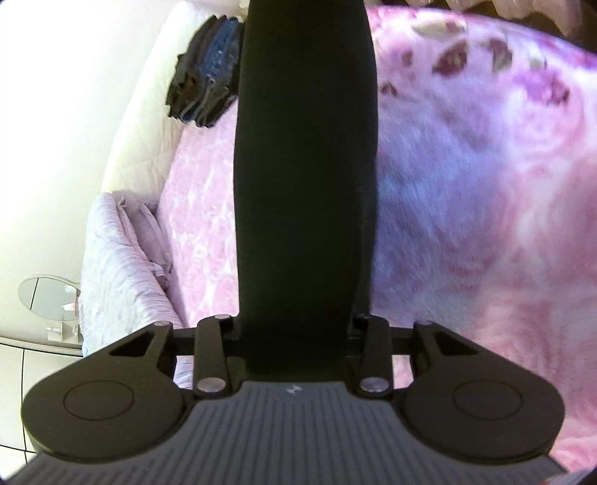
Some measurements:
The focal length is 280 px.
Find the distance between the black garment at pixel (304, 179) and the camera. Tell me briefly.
From the lens, the black garment at pixel (304, 179) is about 8.8 centimeters away.

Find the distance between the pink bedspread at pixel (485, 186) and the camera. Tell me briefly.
From the lens, the pink bedspread at pixel (485, 186) is about 22.3 centimeters away.

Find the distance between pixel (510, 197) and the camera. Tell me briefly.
From the lens, pixel (510, 197) is about 20.2 centimeters away.

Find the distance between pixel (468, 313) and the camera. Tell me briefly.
From the lens, pixel (468, 313) is about 22.9 centimeters away.

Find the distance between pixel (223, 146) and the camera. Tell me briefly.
From the lens, pixel (223, 146) is about 67.1 centimeters away.

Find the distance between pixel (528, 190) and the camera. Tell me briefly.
From the lens, pixel (528, 190) is about 18.7 centimeters away.

